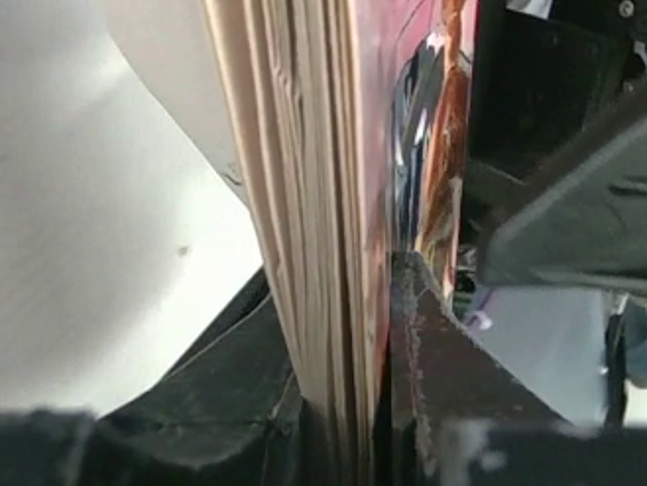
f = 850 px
Question: which is nearer, the point at (343, 278) or the point at (217, 197)
Answer: point at (343, 278)

Question: Can you tell me whether the point at (533, 203) or the point at (323, 457) is closer to the camera?
Answer: point at (323, 457)

Question: How far away from the viewer does the point at (349, 183) sit (cm)? Leave out the unit.
Answer: 9.0

Question: For the point at (124, 337) and the point at (555, 305), whose distance to the camera is larger?
Answer: point at (555, 305)

